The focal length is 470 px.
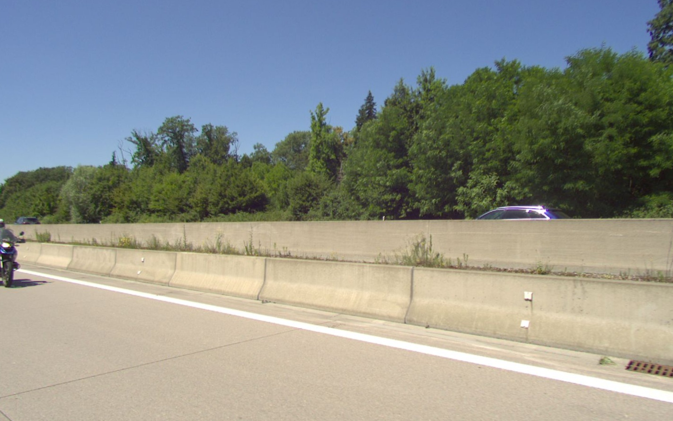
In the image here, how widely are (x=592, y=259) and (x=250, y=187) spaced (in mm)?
47017

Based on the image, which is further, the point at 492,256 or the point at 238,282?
the point at 238,282

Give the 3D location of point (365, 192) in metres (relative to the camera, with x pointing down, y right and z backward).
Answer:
(-1.49, 2.45, -40.61)

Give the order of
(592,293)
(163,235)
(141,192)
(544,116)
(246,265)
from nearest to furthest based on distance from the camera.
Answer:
(592,293) < (246,265) < (163,235) < (544,116) < (141,192)

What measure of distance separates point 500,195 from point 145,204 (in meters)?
51.7

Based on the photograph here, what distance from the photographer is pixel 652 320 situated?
205 inches

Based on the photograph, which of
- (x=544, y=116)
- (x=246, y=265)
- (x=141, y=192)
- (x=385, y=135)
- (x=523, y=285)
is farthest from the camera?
(x=141, y=192)

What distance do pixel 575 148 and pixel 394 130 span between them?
12956mm

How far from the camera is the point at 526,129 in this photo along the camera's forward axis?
27.2 meters

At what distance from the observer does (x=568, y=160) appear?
90.5ft

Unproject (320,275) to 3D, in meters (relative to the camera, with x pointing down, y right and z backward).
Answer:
(1.15, -0.30, -8.55)

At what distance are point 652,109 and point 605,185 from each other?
4.87 m

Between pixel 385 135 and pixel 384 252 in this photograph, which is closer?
pixel 384 252

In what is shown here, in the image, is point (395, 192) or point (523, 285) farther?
point (395, 192)

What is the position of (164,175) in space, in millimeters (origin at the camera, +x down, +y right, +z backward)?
(-5033, -25900, -71138)

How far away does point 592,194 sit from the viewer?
27.6 m

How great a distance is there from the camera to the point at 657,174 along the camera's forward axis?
29262 millimetres

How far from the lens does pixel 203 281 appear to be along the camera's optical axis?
1086 centimetres

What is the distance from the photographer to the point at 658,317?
5.20m

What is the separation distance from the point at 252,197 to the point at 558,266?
46130 millimetres

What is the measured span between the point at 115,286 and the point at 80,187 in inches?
2958

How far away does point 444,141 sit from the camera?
31.3 meters

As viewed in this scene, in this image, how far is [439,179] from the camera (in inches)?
1270
